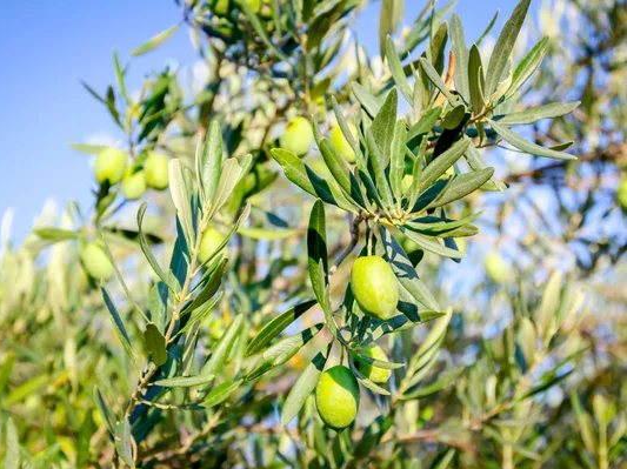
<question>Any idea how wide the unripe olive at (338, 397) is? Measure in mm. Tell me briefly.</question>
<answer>My estimate is 18 mm.</answer>
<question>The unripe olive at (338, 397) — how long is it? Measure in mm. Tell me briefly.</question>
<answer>Approximately 26 mm.</answer>
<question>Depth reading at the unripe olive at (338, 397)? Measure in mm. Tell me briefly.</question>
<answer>Somewhere near 355 mm.</answer>
